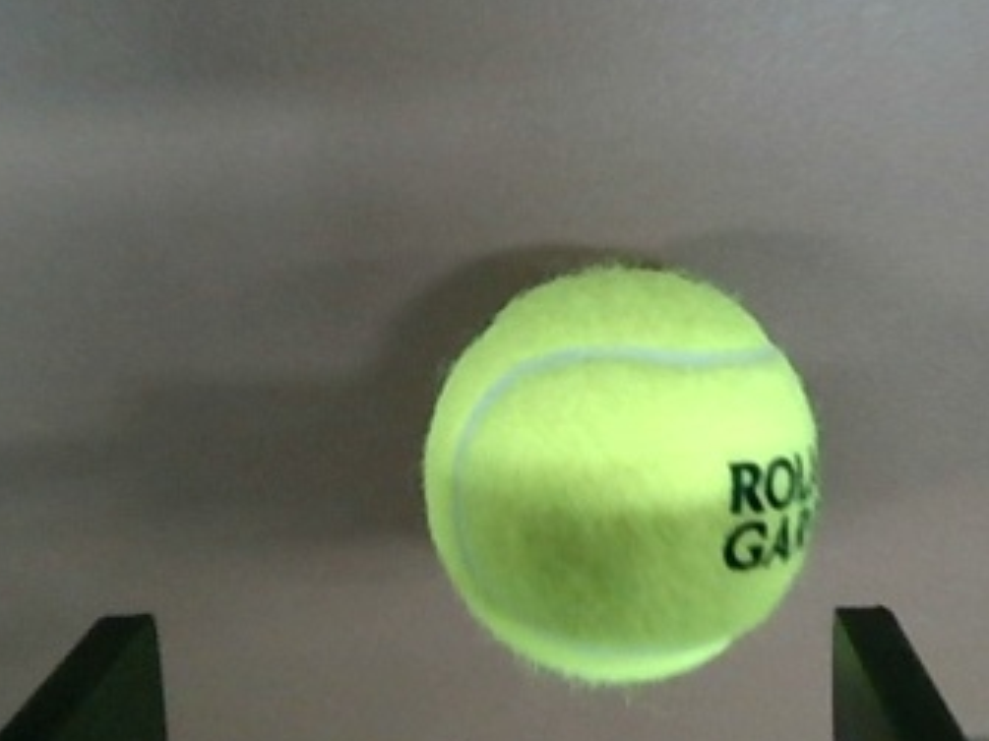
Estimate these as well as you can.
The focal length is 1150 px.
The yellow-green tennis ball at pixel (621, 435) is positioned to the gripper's right.
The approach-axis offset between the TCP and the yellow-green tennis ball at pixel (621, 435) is 0.9 centimetres.
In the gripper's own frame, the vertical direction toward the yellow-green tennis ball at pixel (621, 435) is up.
